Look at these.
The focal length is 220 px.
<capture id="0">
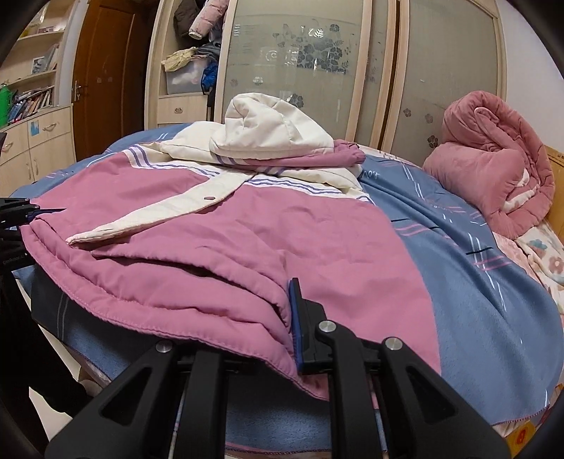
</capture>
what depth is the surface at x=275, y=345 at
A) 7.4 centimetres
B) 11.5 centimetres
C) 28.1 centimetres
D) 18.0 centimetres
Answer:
A
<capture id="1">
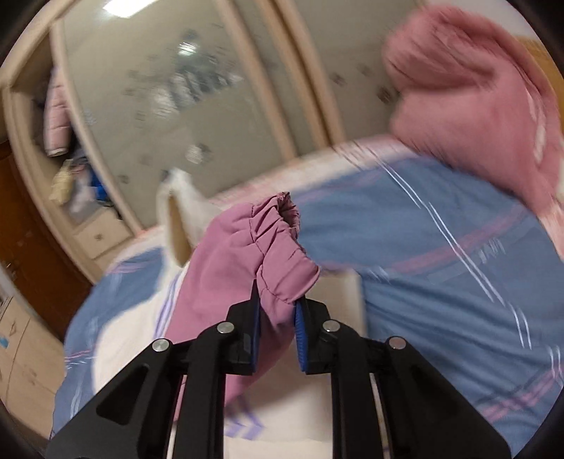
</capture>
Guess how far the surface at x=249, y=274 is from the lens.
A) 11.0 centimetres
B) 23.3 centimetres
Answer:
A
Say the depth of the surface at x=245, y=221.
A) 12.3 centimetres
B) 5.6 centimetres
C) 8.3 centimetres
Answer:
A
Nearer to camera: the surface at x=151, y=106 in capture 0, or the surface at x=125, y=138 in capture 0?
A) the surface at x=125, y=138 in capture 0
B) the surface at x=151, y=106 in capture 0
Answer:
A
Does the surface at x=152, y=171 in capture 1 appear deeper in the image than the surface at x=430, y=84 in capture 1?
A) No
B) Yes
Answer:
B
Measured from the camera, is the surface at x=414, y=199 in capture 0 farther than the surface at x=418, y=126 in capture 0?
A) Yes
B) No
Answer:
B
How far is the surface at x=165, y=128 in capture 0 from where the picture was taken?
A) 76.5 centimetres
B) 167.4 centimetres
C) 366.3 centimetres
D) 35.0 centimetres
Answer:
A
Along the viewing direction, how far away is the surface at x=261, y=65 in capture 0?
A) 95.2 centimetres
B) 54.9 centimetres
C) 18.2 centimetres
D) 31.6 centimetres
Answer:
A
